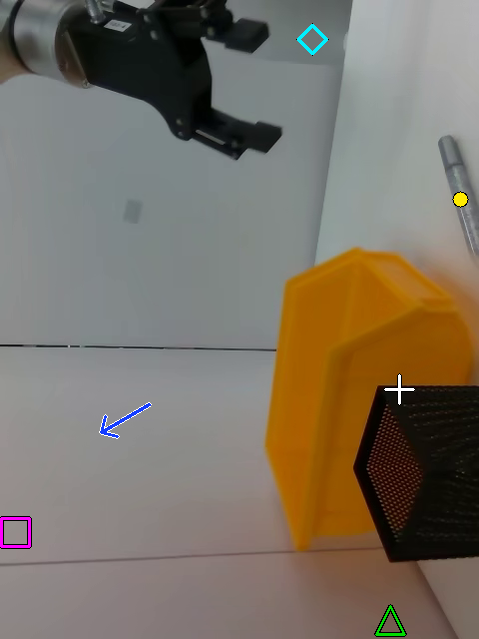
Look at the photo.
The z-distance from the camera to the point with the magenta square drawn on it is 546 millimeters.
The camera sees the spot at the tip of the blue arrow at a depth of 696 millimeters.
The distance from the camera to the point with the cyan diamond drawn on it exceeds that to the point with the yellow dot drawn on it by 1963 millimeters.
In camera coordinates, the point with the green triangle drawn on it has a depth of 500 millimeters.
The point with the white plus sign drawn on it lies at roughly 357 millimeters from the camera.
